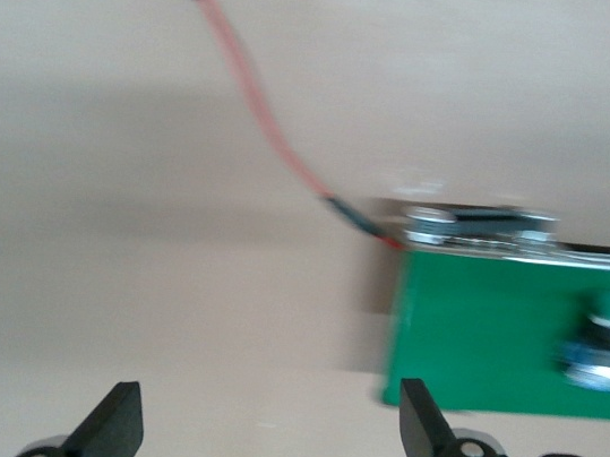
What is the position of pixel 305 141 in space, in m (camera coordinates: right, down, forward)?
(0.000, -0.073, 0.368)

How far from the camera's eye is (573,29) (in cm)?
34.0

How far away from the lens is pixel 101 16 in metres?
0.330

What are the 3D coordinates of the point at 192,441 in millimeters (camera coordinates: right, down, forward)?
(-125, 238, 487)

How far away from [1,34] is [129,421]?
339 mm

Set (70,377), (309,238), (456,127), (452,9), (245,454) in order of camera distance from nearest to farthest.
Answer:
(452,9), (456,127), (309,238), (70,377), (245,454)

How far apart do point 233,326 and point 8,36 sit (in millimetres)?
309

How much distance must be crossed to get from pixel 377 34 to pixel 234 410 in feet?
1.292

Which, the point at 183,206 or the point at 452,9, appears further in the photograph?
the point at 183,206

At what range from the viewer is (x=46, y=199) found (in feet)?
1.256

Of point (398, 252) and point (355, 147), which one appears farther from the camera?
point (398, 252)

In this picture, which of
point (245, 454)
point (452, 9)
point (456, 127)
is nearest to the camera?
point (452, 9)

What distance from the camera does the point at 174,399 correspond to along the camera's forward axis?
0.466m

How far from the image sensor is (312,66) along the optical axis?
13.65 inches

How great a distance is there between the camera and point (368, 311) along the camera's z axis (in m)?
0.430

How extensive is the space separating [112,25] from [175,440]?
42.2cm

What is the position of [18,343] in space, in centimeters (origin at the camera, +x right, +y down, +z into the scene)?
(-28.8, 11.6, 43.6)

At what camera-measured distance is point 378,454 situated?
0.498 metres

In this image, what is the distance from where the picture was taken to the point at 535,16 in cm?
33.6

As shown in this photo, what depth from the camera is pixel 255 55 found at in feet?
1.125

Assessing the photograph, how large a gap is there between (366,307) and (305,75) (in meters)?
0.222

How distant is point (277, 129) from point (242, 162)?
0.135 feet

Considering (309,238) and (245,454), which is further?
(245,454)
